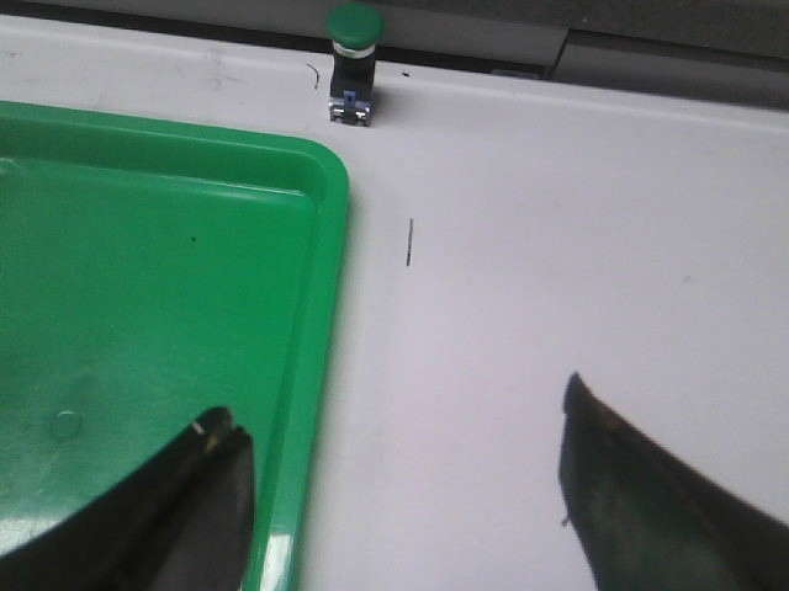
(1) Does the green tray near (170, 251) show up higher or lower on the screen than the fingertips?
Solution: The green tray near (170, 251) is higher in the frame.
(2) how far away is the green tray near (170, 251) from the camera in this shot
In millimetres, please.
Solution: The green tray lies at roughly 378 mm from the camera.
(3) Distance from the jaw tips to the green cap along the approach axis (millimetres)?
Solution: Along the gripper's pointing direction, the green cap lies ahead of the fingertips by 323 mm.
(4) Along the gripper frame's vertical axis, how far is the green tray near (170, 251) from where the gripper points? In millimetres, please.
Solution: The TCP, moving up or down in the gripper's frame to center on the green tray near (170, 251), needs to go 45 mm down.
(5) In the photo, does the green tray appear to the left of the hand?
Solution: yes
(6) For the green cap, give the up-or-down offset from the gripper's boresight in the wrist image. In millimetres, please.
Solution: In the wrist view, the vertical jog that puts the tool tip in line with the green cap is 88 mm up.
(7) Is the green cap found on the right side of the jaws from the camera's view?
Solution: no
